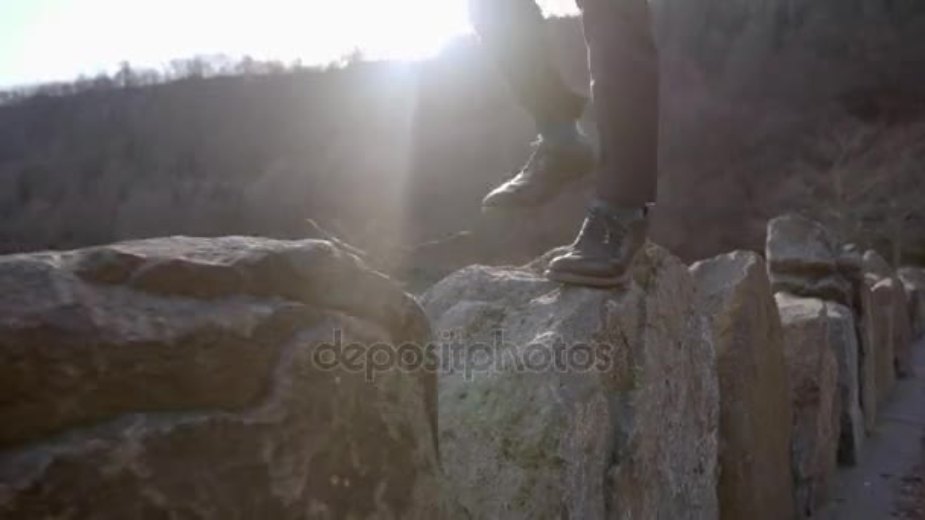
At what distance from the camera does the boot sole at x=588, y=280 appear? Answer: About 3.76 m
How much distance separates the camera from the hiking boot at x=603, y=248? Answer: About 3.87 m
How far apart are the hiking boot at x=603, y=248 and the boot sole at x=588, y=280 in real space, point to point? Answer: About 0.15 m
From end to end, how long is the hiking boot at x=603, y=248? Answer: About 0.32 m
